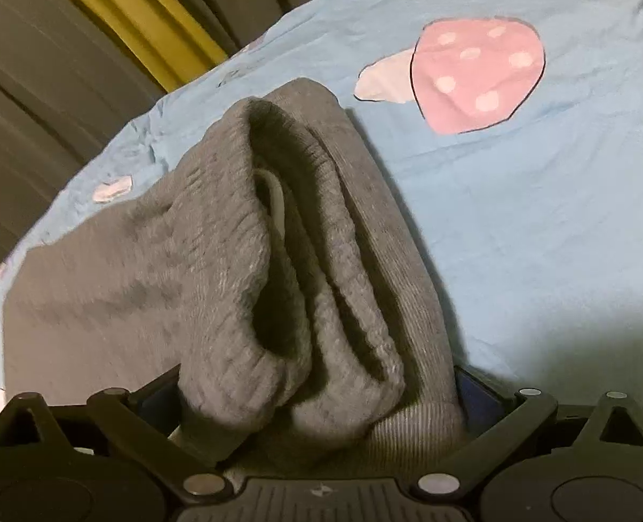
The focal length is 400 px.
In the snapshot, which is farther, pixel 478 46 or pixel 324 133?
pixel 478 46

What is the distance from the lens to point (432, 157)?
21.2 centimetres

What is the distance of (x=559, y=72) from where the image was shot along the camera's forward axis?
0.189 metres

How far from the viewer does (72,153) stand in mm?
1080

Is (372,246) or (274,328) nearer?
(274,328)

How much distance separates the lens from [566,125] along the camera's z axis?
0.173m

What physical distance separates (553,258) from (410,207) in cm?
7.9

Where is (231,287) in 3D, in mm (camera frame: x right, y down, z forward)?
(-25, 7, 111)

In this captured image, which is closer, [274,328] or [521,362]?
[274,328]

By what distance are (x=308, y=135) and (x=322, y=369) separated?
0.316 ft

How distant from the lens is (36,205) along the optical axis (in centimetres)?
116.9

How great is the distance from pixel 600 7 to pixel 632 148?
149mm

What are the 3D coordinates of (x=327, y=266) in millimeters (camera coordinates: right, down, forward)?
(2, 2, 134)

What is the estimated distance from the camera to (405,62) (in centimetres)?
26.2

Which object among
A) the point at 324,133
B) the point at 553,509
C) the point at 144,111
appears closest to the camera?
the point at 553,509

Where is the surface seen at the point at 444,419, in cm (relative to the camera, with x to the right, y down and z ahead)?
(3.8, 4.8, 11.2)

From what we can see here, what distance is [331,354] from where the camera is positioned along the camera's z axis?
4.51 inches

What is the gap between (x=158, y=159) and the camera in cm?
39.7

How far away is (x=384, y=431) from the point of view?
0.112m

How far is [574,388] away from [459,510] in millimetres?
99

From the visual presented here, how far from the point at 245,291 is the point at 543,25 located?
27.0 cm

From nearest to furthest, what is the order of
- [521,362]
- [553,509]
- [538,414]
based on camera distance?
[553,509] → [538,414] → [521,362]
